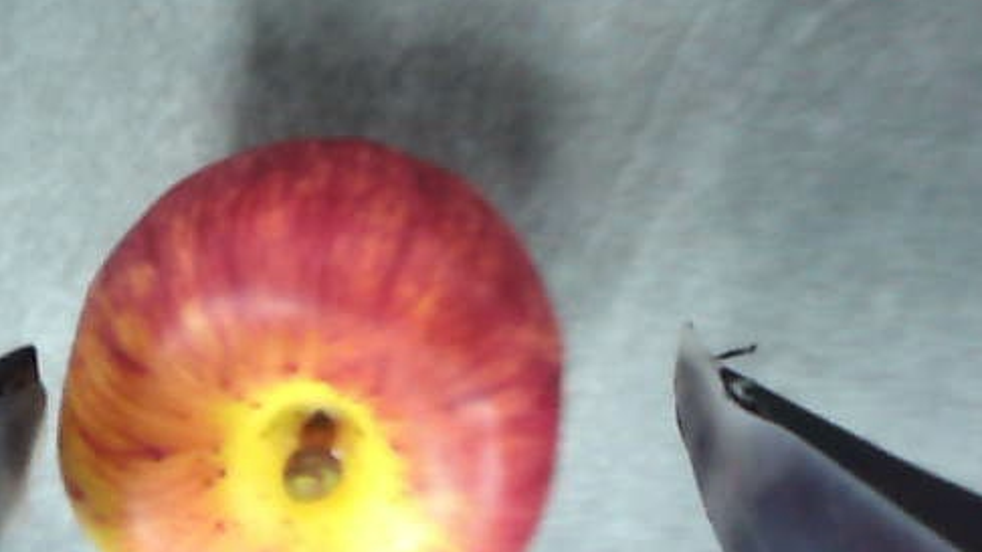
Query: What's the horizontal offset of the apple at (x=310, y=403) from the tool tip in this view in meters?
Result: Something like 0.007 metres left.
